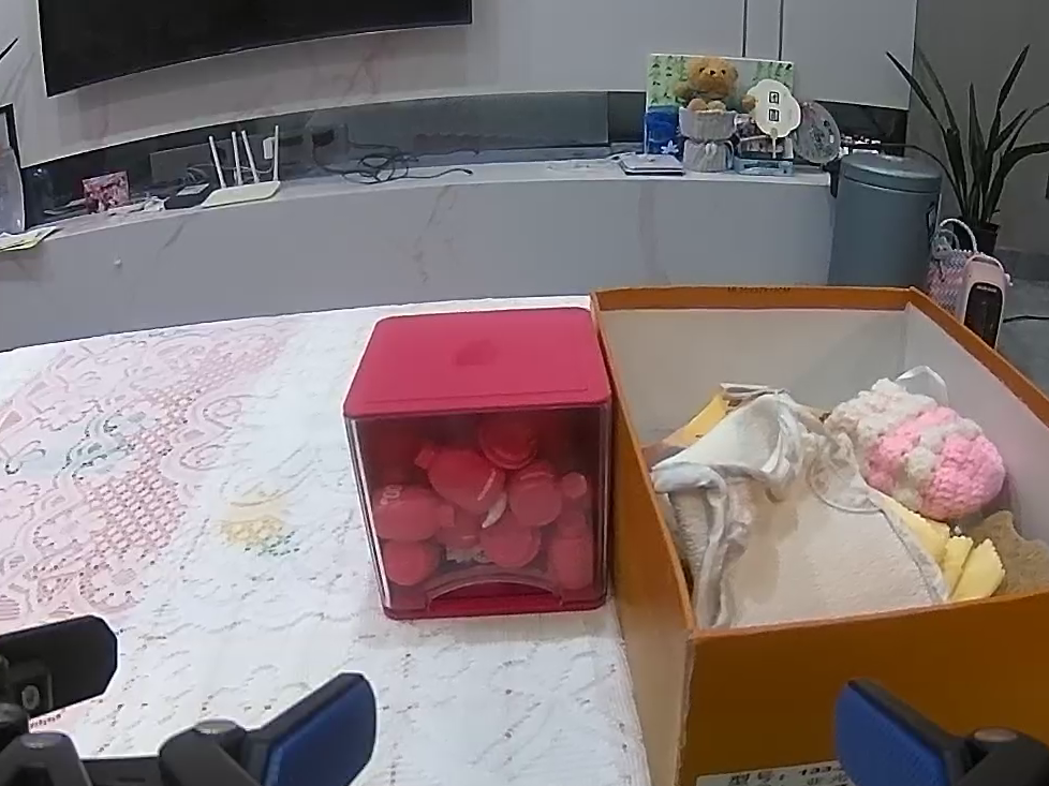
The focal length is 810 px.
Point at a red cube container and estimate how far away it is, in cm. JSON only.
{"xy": [483, 417], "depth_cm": 34.1}
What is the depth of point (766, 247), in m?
1.83
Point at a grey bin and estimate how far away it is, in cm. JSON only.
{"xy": [885, 224], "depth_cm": 160.5}
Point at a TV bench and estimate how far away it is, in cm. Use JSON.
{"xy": [408, 246], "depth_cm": 176.7}
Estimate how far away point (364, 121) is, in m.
1.82
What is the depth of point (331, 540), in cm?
43.9
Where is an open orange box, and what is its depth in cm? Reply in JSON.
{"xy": [922, 653], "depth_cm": 24.4}
